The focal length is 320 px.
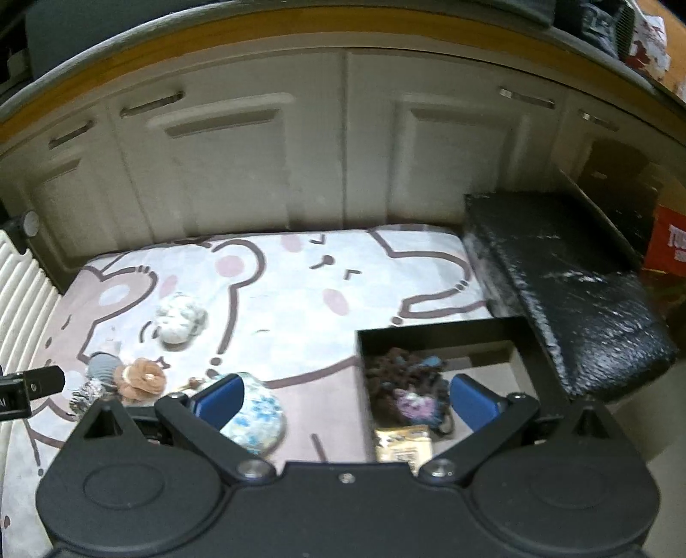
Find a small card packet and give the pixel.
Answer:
[403, 444]

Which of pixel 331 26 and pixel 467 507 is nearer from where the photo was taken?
pixel 467 507

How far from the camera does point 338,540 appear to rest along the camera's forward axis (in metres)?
0.039

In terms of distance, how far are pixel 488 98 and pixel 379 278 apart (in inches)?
14.03

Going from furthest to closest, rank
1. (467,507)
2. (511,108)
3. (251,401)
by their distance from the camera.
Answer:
(511,108), (251,401), (467,507)

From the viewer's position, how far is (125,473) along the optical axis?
44mm

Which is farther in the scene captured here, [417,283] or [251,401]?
[417,283]

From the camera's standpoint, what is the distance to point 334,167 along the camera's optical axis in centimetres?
50.3

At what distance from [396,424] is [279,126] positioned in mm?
458

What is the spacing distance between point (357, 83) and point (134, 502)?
504mm

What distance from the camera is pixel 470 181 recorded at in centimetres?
53.3

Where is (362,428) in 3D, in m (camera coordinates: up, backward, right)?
(-0.135, -0.314, 0.014)

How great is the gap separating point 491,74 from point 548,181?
0.277m

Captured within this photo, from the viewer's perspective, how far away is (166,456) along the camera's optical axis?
0.053 meters

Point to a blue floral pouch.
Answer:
(257,419)

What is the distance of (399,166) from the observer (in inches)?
19.62

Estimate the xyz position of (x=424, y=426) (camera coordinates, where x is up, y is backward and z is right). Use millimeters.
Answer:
(-127, -294, 75)

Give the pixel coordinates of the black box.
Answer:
(536, 344)

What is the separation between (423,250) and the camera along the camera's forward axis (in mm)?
548

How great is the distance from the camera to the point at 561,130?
0.445 meters
